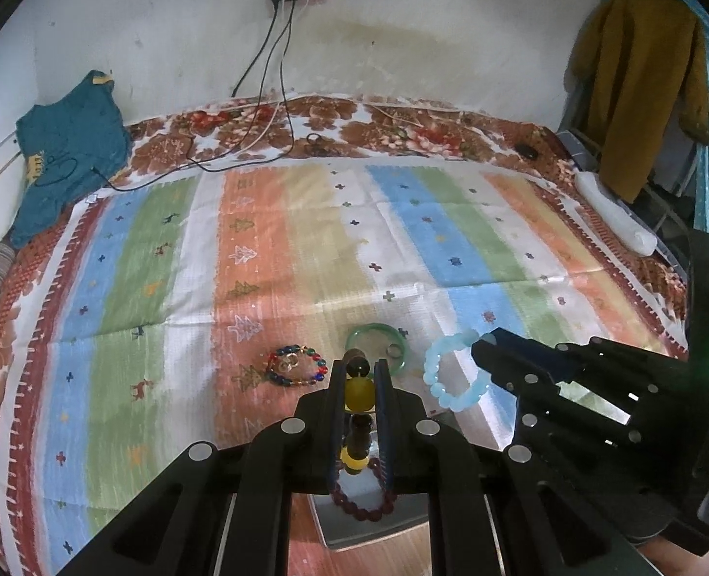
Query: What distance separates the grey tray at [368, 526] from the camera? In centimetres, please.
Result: 21.3 centimetres
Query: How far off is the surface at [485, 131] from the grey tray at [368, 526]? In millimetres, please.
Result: 1110 millimetres
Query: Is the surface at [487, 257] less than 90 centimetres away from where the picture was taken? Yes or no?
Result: Yes
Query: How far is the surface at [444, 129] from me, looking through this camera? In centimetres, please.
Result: 82.3 centimetres
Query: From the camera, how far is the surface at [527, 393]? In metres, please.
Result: 0.115 metres
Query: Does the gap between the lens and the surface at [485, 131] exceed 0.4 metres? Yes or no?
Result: Yes
